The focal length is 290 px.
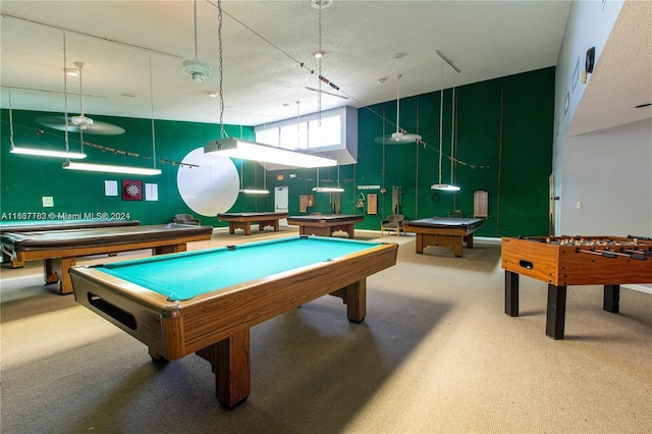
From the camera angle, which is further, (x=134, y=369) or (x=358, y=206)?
(x=358, y=206)

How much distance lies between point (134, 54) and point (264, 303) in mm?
5184

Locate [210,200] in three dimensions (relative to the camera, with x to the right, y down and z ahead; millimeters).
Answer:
(-4181, -608, 10430)

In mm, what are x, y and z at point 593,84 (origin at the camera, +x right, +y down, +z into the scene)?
(2541, -1263, 2740)

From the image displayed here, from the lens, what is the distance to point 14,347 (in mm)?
2279

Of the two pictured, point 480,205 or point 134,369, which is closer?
point 134,369

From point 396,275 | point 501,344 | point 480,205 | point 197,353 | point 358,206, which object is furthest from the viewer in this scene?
point 358,206

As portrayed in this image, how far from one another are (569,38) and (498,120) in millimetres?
3519

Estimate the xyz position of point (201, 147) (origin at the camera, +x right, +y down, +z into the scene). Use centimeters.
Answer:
(-434, -243, 1004)

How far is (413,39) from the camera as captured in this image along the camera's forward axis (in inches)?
196

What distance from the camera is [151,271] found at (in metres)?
2.05

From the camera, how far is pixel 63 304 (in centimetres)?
323

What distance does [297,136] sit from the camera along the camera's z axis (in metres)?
10.3

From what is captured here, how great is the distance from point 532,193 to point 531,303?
528cm

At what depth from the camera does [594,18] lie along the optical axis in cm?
246

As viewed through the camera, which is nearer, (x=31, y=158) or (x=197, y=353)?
(x=197, y=353)

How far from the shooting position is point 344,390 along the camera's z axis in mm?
1745

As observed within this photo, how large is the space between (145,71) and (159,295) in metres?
5.60

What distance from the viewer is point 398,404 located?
5.32 feet

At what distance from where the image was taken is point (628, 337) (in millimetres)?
2402

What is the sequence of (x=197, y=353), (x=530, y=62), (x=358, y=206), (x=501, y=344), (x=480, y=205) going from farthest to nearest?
(x=358, y=206) → (x=480, y=205) → (x=530, y=62) → (x=501, y=344) → (x=197, y=353)

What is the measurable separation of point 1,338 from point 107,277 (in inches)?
69.3

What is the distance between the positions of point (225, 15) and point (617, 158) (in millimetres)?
6050
